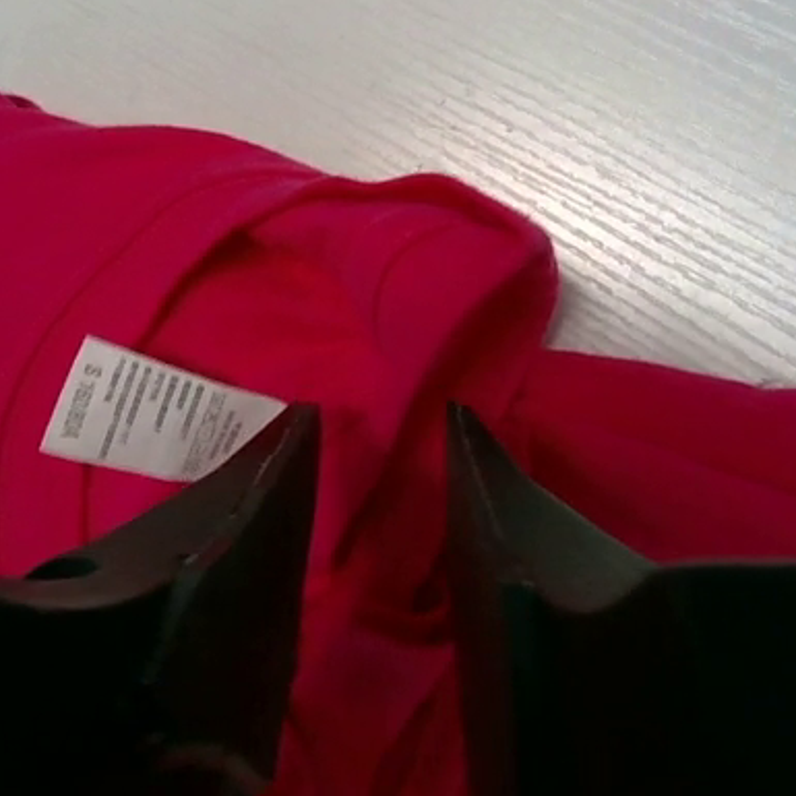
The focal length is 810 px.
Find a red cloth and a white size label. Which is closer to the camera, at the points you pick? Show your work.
Red cloth: at (38, 230), depth ≈ 18.9 cm
White size label: at (131, 414), depth ≈ 16.4 cm
Compare the depths: 16.4 < 18.9
Closer: white size label
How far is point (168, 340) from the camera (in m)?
0.175
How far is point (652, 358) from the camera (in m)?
0.186
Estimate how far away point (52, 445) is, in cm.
16.0
